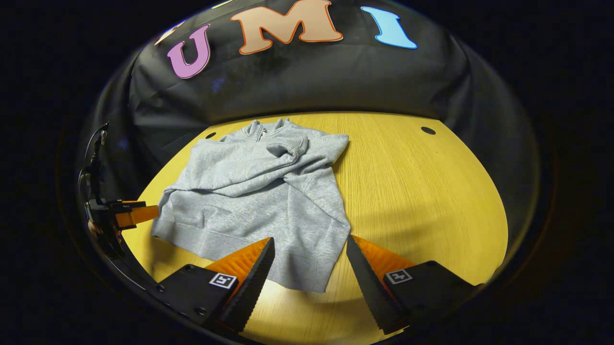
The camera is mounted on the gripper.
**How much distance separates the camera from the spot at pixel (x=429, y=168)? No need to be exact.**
Maybe 26 cm.

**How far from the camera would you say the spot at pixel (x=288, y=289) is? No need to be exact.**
About 14 cm.

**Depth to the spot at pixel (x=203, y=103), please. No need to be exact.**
Estimated at 52 cm.

